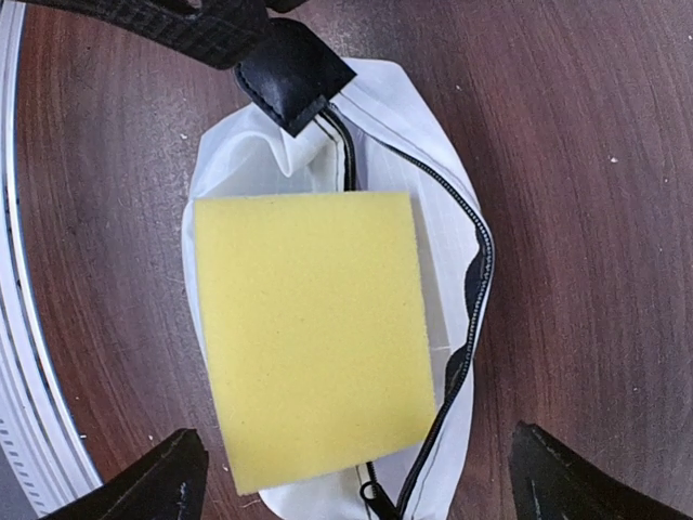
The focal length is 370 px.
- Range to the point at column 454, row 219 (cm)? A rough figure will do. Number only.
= 11
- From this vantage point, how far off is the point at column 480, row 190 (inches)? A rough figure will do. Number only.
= 8
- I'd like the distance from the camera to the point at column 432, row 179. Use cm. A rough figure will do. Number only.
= 11
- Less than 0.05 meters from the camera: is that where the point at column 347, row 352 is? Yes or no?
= no
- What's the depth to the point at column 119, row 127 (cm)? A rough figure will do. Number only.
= 19
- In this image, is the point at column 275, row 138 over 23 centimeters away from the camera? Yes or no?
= no
